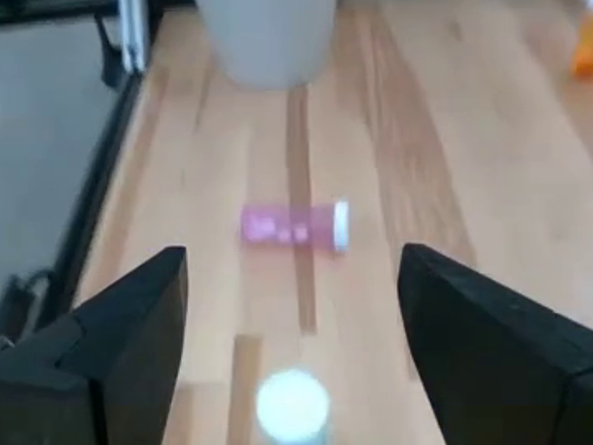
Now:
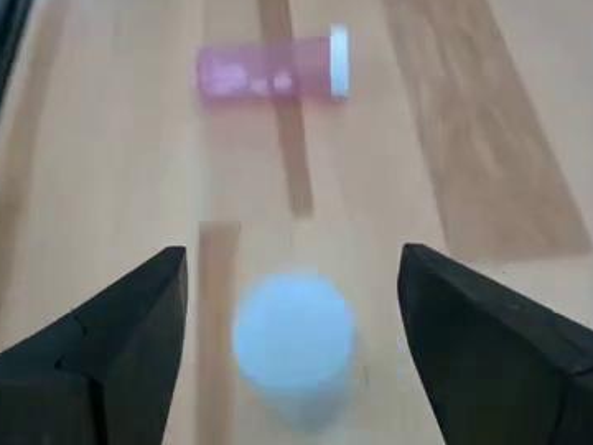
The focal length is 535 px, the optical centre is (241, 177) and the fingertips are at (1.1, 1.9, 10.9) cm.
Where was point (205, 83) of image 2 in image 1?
[245, 230]
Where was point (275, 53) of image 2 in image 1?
[297, 211]
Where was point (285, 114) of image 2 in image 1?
[301, 258]
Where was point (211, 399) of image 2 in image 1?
out of view
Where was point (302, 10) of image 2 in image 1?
[319, 180]
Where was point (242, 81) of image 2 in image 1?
[272, 231]
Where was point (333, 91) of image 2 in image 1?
[336, 245]
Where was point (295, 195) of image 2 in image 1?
[304, 318]
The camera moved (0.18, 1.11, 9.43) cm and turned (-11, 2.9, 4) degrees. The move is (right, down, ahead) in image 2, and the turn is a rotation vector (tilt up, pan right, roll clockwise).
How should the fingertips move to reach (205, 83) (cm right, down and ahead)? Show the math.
Match in image 1: (245, 230)
Lens distortion: small
Corrected for the turn = (245, 230) rotated by (11, -2.9, -4) degrees = (218, 128)
Shift in y = 128 - 83 = 45 px
Pixels from centre = 128 - 177 = -49 px
Depth = (focal length * move down - pixels from centre * move ahead) / shift = (535 * 1.11 - (-49) * 9.43) / 45 = (593.85 - (-462.07)) / 45 = 1055.92 / 45 = 23.5 cm
Right of the camera = (x - centre x) * depth / focal length = (205 - 241) * 23.5 / 535 = -1.6 cm
Down from the camera = (y - centre y) * depth / focal length = (83 - 177) * 23.5 / 535 = -4.1 cm
From the fingertips = (right, down, depth) - fingertips = (-1.6, -4.1, 23.5) - (1.1, 1.9, 10.9) = (-2.7, -6.0, 12.6) cm
Between the fingers? no
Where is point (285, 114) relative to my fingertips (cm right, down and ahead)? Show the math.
Match in image 1: (301, 258)
Lens distortion: small
Corrected for the turn = (301, 258) rotated by (11, -2.9, -4) degrees = (275, 151)
Shift in y = 151 - 114 = 37 px
Pixels from centre = 151 - 177 = -26 px
Depth = (focal length * move down - pixels from centre * move ahead) / shift = (535 * 1.11 - (-26) * 9.43) / 37 = (593.85 - (-245.18)) / 37 = 839.03 / 37 = 22.7 cm
Right of the camera = (x - centre x) * depth / focal length = (285 - 241) * 22.7 / 535 = 1.9 cm
Down from the camera = (y - centre y) * depth / focal length = (114 - 177) * 22.7 / 535 = -2.7 cm
From the fingertips = (right, down, depth) - fingertips = (1.9, -2.7, 22.7) - (1.1, 1.9, 10.9) = (0.8, -4.6, 11.8) cm
Between the fingers? no
